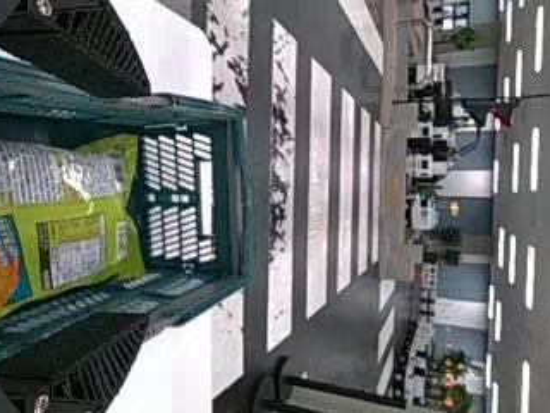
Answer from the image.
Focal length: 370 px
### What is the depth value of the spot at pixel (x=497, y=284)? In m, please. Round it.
11.39

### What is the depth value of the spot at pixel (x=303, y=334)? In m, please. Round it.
3.19

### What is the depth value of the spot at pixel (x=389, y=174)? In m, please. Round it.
6.59

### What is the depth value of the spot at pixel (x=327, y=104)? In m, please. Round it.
3.55

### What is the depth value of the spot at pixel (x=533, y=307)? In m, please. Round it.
6.87

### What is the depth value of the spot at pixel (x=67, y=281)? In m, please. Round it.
0.34

